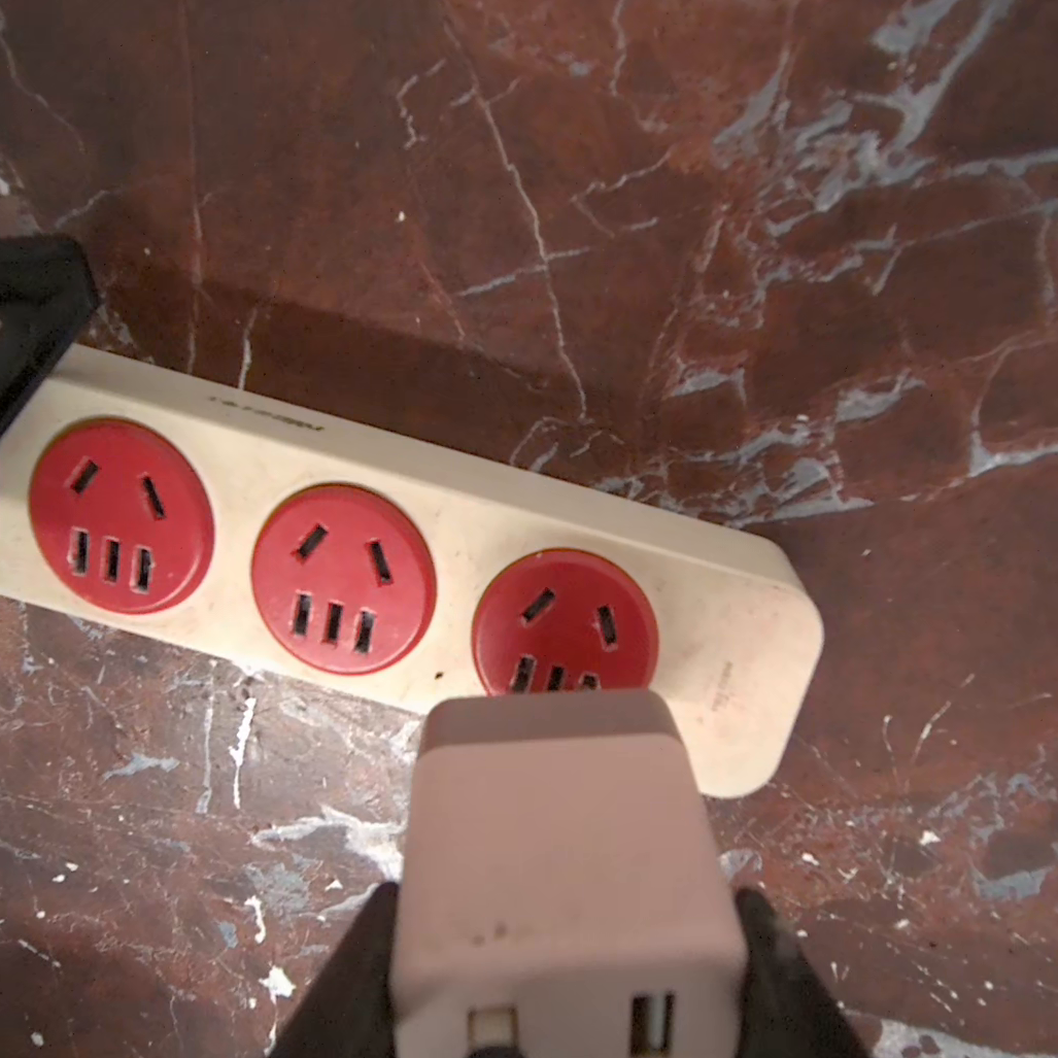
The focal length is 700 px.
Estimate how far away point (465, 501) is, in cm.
13.2
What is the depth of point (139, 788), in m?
0.188
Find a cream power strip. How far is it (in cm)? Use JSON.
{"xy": [306, 545], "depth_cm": 13.4}
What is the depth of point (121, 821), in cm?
19.1
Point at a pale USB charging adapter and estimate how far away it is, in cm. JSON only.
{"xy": [567, 940], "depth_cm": 7.7}
